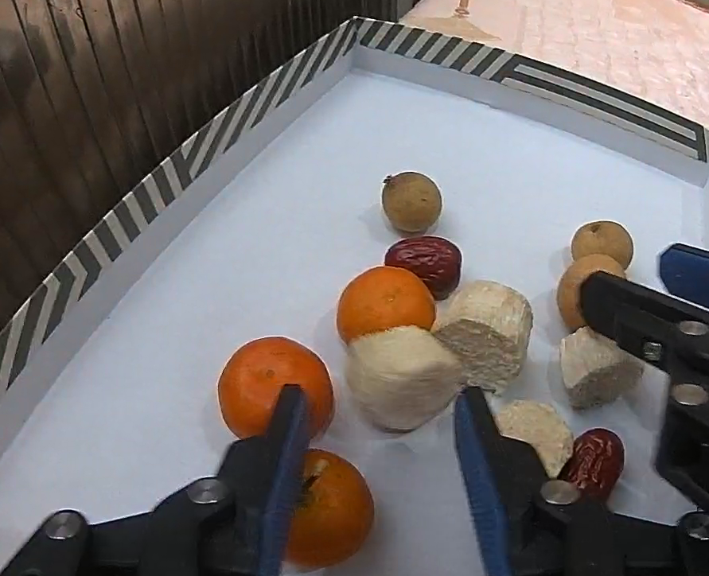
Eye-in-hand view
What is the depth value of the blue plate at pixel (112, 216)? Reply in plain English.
I don't see any blue plate in this image.
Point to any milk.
This photo doesn't show any milk.
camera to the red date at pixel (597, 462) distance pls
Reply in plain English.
From the viewpoint of this photo, the red date at pixel (597, 462) is 12.6 centimetres away.
